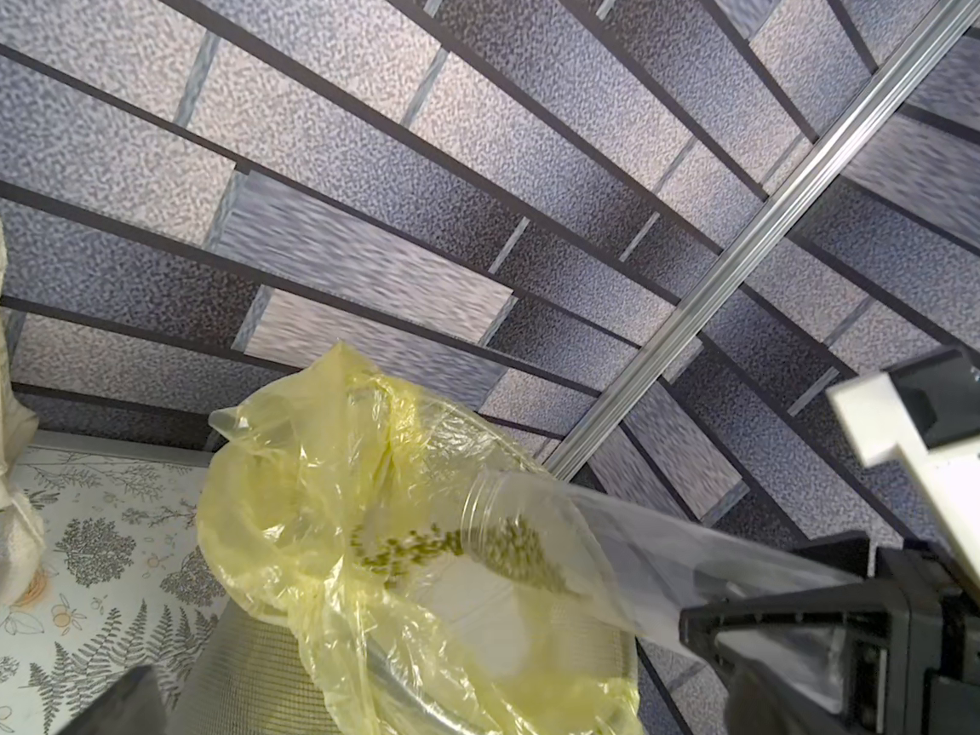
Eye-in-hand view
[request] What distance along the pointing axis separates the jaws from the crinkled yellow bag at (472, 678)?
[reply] Roughly 10.2 centimeters ahead of the tips.
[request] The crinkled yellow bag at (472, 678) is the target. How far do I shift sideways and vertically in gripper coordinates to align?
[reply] The gripper should go 1.4 centimeters right and 13.9 centimeters down.
